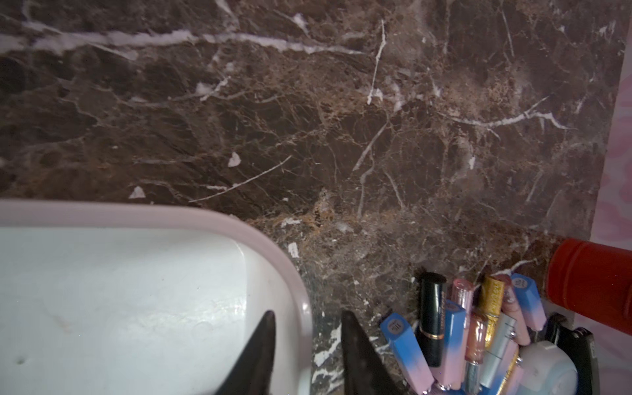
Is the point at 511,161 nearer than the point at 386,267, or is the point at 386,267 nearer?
the point at 386,267

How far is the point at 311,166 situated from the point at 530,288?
0.962ft

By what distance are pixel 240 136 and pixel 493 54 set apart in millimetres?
243

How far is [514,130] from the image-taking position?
9.13 inches

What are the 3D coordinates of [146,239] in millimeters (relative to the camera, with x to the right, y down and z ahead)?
(-86, 21, 117)

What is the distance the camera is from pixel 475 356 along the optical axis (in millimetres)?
227

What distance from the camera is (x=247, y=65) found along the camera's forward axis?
5.08 inches

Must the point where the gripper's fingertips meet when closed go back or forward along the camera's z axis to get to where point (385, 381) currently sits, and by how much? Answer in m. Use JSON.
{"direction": "back", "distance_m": 0.036}

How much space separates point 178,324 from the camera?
12.7cm

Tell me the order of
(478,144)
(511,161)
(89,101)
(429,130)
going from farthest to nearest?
1. (511,161)
2. (478,144)
3. (429,130)
4. (89,101)

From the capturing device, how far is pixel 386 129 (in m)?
0.171

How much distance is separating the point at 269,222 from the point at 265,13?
117mm

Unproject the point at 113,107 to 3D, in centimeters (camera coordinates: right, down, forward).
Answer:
(-9.6, -4.1, 10.9)

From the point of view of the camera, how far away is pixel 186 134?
0.400 ft

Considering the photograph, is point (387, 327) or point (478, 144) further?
point (478, 144)

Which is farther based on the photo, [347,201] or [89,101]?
[347,201]

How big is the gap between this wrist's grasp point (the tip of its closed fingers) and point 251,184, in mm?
80

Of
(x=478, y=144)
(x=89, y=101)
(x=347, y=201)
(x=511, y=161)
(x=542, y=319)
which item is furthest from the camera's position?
(x=542, y=319)

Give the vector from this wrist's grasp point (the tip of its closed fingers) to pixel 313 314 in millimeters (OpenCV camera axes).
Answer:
(4, 33, 72)

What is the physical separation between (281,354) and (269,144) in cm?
10.6

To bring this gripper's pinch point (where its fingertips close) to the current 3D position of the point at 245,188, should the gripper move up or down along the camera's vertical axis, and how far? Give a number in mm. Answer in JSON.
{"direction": "up", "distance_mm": 55}

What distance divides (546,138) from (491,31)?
0.146m

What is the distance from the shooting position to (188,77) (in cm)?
11.9

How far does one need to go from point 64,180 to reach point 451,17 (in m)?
0.278

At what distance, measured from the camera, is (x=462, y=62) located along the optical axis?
19.2 centimetres

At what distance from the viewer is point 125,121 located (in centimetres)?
11.1

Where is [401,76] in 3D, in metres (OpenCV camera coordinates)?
(0.071, -0.086, 0.170)
